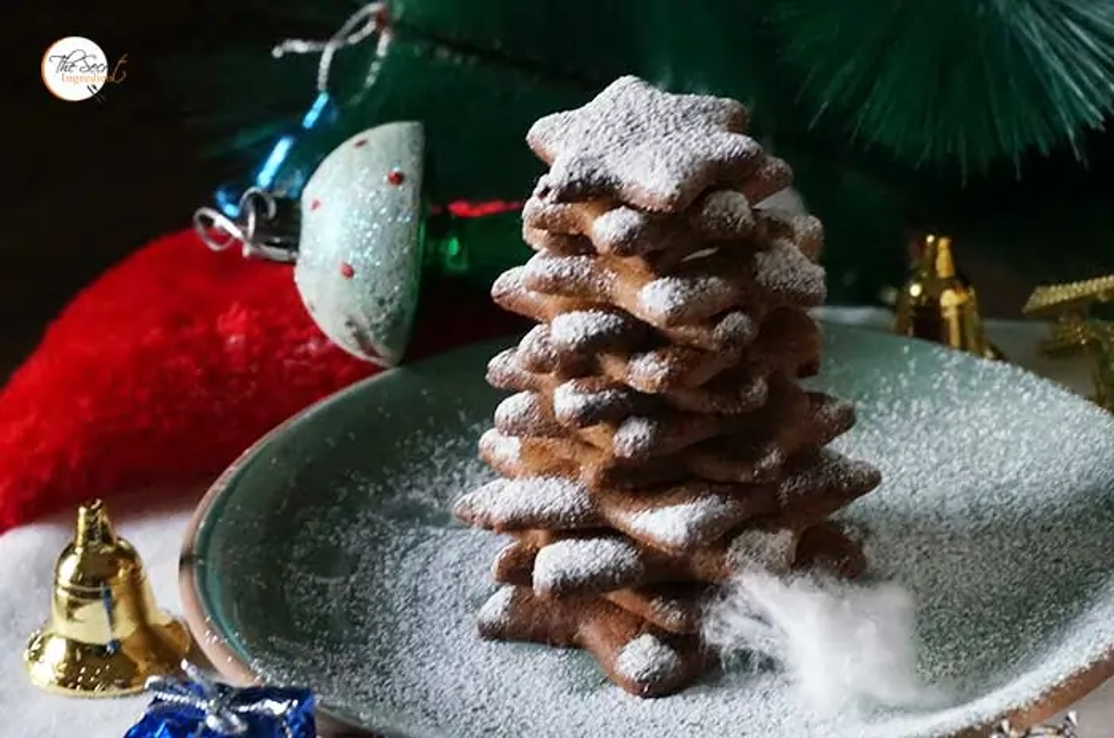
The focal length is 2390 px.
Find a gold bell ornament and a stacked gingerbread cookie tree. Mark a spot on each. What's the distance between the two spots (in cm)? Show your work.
Gold bell ornament: at (102, 619), depth ≈ 50.2 cm
Stacked gingerbread cookie tree: at (656, 388), depth ≈ 45.9 cm
Offset across the image ≈ 12.5 cm
Depth offset = 50.2 − 45.9 = 4.3 cm
Distance = √(offset across the image² + depth offset²) = √(12.5² + 4.3²) = 13.2 cm
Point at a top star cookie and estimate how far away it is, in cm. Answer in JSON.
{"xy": [643, 147], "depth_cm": 46.3}
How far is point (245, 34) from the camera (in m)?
0.672
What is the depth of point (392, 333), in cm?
57.3
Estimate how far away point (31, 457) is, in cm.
56.6
